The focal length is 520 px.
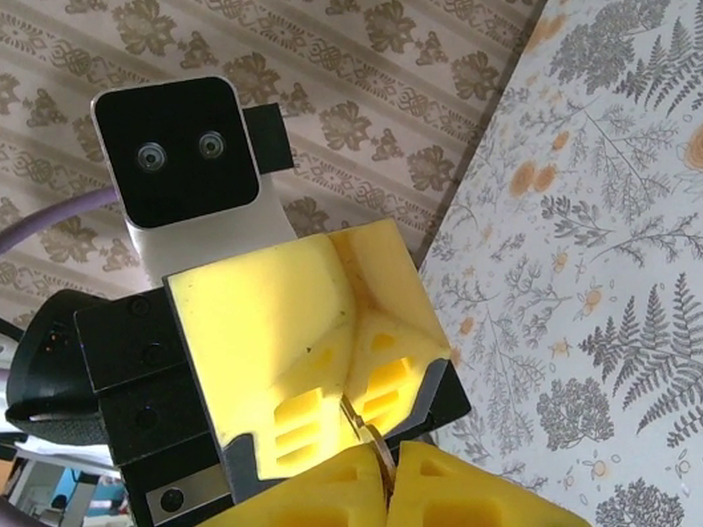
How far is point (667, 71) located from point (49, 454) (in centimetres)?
55.4

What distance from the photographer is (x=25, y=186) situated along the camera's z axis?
2.170 feet

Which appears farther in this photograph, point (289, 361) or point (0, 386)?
point (0, 386)

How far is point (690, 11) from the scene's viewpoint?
0.392 meters

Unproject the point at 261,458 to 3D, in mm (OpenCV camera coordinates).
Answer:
(-17, 37, 99)

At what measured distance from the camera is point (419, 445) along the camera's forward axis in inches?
3.45

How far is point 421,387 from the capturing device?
0.107 metres

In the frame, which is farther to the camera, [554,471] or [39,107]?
[39,107]

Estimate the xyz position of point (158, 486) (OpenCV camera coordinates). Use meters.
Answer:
(-0.053, 0.062, 0.144)

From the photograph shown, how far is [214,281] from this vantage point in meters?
0.093

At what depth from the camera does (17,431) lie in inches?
12.95

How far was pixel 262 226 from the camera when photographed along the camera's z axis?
0.173 meters

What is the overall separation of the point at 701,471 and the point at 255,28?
25.57 inches

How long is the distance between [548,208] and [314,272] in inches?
17.06

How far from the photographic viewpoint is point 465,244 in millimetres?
595

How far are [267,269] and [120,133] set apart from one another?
9.4cm

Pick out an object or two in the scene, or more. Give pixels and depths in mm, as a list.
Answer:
- key (364,431): 95 mm

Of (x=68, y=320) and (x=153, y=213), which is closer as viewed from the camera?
(x=153, y=213)
